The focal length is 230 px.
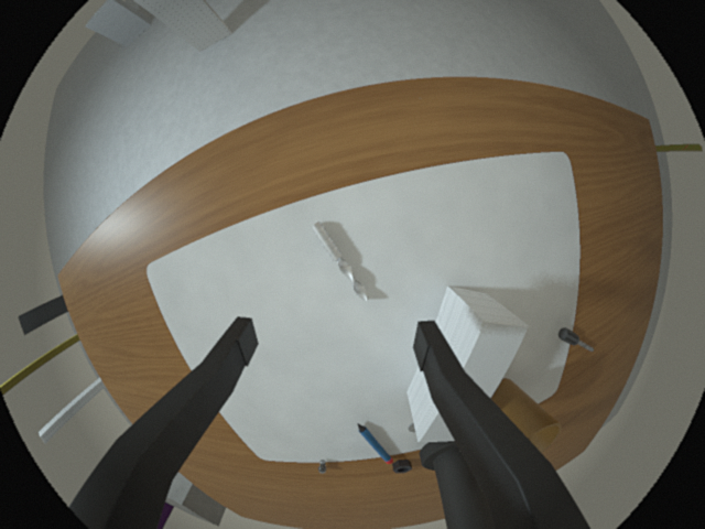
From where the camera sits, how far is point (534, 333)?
19.7cm

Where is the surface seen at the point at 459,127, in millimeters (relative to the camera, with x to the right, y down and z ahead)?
(89, -114, 155)

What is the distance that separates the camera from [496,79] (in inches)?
5.49

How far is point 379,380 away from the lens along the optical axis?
0.695 ft

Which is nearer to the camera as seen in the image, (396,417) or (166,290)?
(166,290)

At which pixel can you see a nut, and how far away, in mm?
(401, 464), 243 mm

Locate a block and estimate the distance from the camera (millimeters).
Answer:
(475, 346), 125 millimeters

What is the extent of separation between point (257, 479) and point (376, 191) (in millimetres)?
549

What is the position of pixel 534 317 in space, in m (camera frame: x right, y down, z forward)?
(0.197, 0.058, 0.192)

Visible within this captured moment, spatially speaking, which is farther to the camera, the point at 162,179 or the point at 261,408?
the point at 261,408

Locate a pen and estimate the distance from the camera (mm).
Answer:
(375, 443), 227 mm

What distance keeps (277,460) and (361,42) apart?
5.372 ft

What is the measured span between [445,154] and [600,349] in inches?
16.29

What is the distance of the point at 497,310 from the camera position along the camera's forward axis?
145 mm

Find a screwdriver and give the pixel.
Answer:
[572,338]

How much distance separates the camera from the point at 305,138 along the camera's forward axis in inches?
6.41

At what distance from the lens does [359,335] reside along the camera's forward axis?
0.200m

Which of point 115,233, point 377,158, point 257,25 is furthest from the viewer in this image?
point 257,25

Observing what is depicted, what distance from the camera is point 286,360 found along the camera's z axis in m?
0.210

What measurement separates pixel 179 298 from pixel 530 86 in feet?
1.419

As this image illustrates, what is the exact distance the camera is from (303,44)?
859mm
